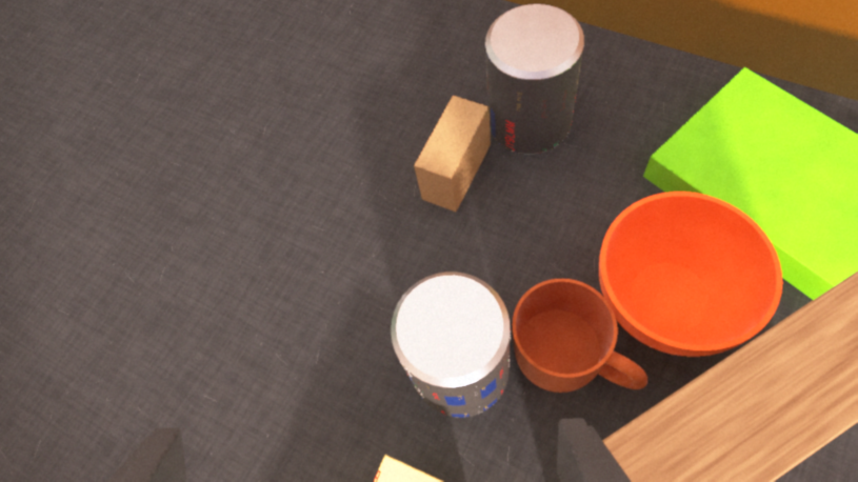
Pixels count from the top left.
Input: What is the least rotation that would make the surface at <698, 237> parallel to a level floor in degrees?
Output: about 59°
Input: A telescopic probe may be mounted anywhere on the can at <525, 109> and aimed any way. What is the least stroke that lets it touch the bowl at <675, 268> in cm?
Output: about 10 cm
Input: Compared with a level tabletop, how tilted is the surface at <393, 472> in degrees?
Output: about 0°
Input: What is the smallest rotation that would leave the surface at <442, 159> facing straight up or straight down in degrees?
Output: about 0°
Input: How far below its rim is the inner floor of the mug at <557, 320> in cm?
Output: about 6 cm
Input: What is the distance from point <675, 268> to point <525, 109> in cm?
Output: about 17 cm
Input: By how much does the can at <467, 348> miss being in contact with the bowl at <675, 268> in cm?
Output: about 7 cm
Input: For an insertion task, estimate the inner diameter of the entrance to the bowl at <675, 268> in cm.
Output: about 11 cm
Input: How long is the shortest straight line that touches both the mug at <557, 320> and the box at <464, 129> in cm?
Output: about 11 cm
